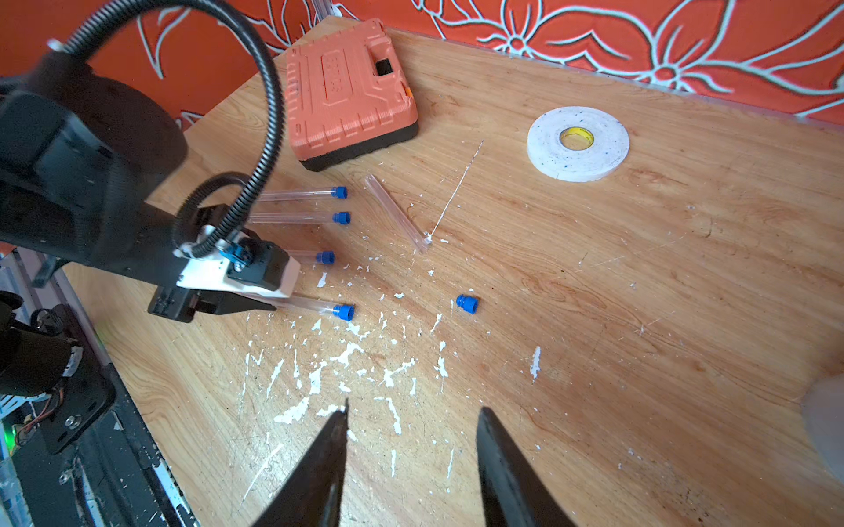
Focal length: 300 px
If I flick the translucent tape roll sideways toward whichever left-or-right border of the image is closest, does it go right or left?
Right

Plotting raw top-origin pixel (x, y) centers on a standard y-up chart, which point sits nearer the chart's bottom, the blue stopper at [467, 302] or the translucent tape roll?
The translucent tape roll

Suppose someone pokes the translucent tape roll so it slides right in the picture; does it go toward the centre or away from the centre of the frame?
Away from the centre

